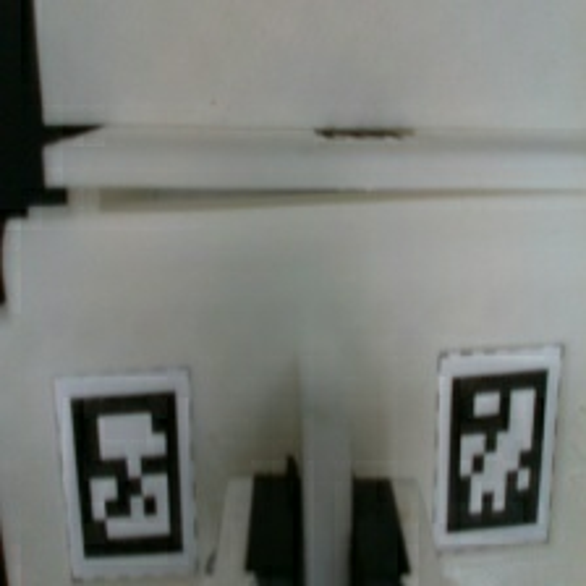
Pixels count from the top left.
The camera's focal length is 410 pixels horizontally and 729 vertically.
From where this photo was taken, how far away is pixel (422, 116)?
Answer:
4.0 inches
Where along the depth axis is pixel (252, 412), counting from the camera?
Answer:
3.2 inches
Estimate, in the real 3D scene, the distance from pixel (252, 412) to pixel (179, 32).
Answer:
2.0 inches
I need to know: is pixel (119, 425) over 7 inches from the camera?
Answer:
No
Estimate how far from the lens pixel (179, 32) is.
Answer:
3.7 inches
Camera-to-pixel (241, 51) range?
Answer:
3.8 inches
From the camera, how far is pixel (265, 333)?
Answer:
3.2 inches
